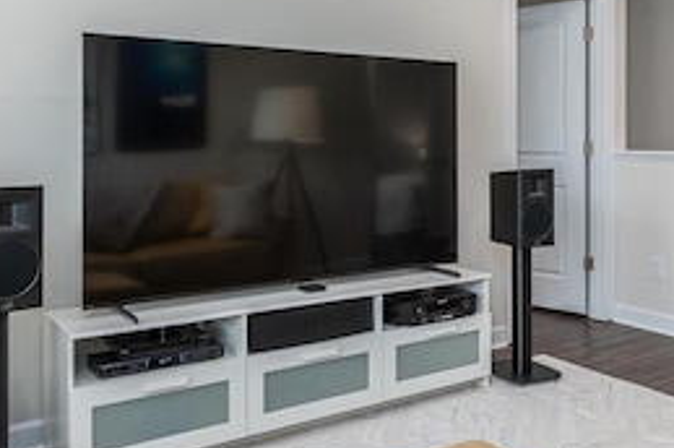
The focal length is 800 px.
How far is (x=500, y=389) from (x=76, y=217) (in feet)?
6.58

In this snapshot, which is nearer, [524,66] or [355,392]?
[355,392]

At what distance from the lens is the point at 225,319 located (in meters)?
3.08

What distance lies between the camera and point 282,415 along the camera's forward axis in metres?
3.21

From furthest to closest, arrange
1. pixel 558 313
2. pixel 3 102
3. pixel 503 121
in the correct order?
pixel 558 313, pixel 503 121, pixel 3 102

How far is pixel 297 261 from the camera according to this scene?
11.0 feet

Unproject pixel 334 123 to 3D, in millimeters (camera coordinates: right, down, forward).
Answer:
(0, -431, 3374)

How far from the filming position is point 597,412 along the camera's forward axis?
3405 millimetres

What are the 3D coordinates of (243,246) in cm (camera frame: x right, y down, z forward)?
(-35, 8, 322)

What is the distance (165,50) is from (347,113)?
0.82 m

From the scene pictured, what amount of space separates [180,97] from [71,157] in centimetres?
51

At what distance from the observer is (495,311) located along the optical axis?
445 cm

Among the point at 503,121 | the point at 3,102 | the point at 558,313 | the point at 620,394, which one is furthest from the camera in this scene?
the point at 558,313

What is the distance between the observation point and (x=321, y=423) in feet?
11.0

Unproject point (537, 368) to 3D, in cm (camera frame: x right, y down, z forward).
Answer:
(100, 71, 394)

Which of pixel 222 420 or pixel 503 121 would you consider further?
pixel 503 121

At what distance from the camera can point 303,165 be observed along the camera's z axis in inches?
130

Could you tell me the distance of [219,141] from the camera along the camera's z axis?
3.11 meters

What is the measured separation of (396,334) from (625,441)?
1016 millimetres

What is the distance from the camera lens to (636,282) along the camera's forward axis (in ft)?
15.9

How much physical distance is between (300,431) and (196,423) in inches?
18.5

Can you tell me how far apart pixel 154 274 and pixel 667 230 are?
3.08 meters
